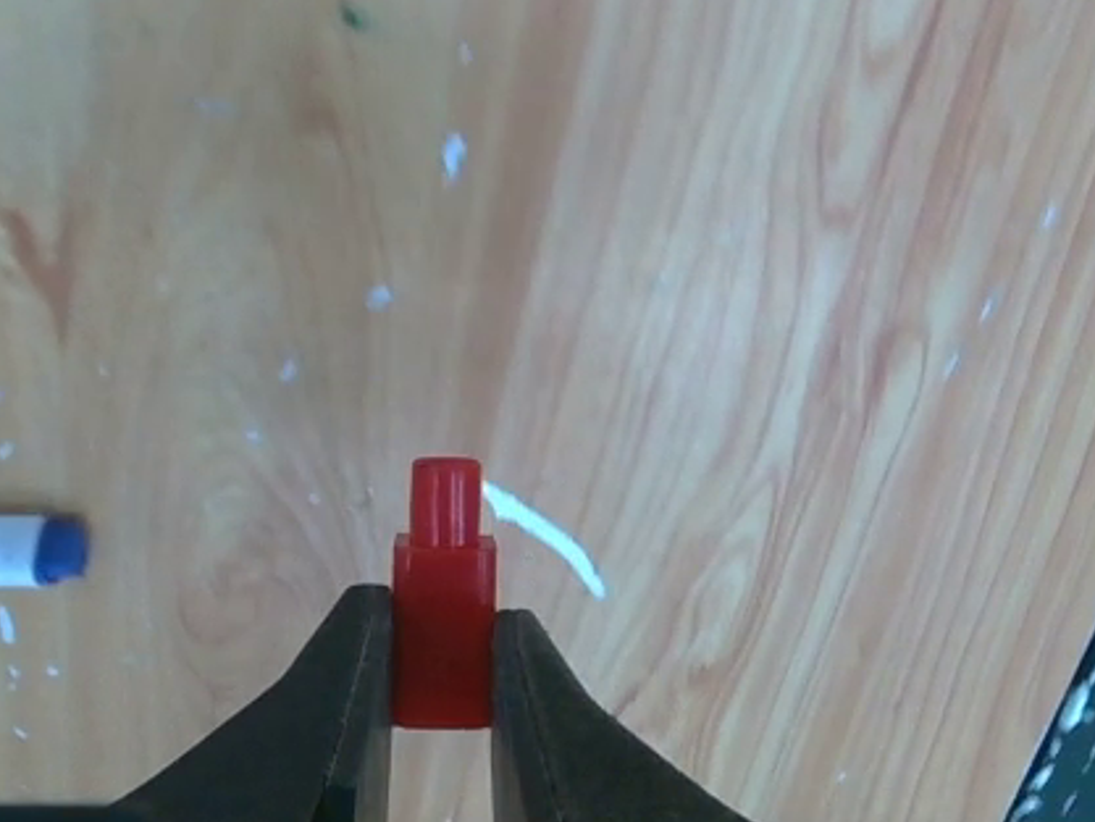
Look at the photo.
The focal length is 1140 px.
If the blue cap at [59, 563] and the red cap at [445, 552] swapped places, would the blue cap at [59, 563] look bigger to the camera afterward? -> Yes
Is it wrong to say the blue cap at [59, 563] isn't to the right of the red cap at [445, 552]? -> No
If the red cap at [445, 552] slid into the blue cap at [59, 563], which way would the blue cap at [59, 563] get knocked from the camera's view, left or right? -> Left
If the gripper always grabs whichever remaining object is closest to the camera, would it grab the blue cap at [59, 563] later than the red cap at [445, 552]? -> Yes
